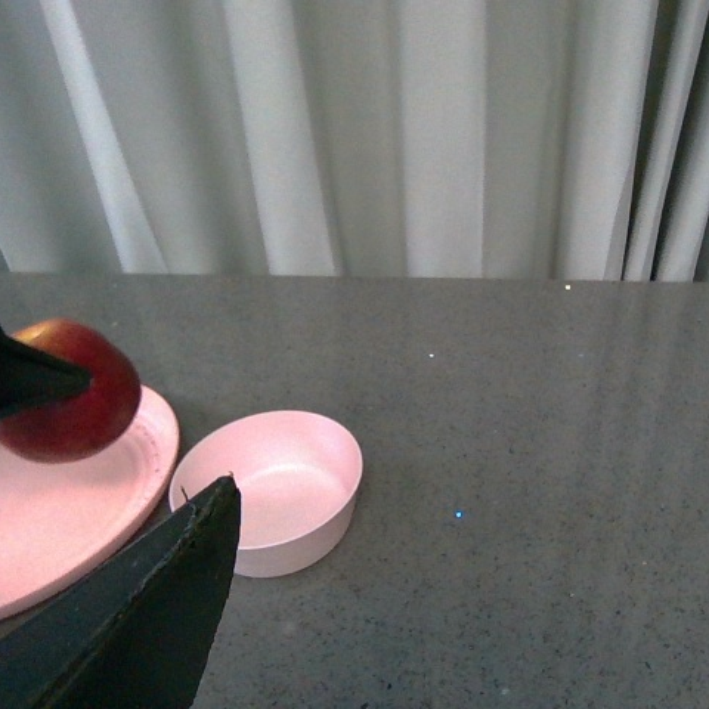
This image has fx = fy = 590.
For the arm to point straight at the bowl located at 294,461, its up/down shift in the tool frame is 21.6 cm down.
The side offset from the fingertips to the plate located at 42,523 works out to 27.5 cm to the left.
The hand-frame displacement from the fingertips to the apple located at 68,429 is 19.2 cm to the left, 10.7 cm down and 16.0 cm forward.
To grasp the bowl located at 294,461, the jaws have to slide left.
